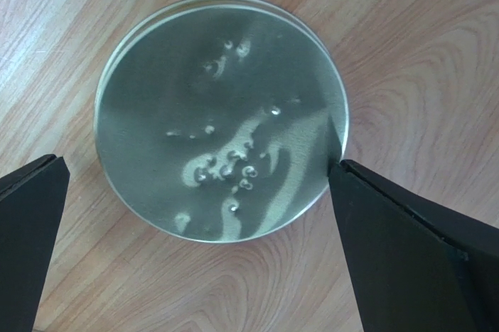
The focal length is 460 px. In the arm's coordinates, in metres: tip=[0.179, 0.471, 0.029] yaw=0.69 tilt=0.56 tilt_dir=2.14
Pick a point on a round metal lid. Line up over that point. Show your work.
Round metal lid: pixel (221, 121)
Going straight down, the gripper lands at: (196, 168)
Error right in the picture ≈ 0.008 m
Error up in the picture ≈ 0.016 m
Picture right, in the arm's axes = (cos(yaw), sin(yaw)) = (cos(0.69), sin(0.69)) = (0.771, 0.637)
Picture up, in the arm's axes = (-sin(yaw), cos(yaw)) = (-0.637, 0.771)
Move = error right · picture right + error up · picture up = 0.008 · (0.771, 0.637) + 0.016 · (-0.637, 0.771) = (-0.004, 0.017) m
New position = tip + move = (0.179, 0.471) + (-0.004, 0.017) = (0.175, 0.488) m
Length of the move = √((-0.004)² + 0.017²) = 0.017 m
Lined up before the move (within 0.02 m)? 0.017 < 0.02, so yes
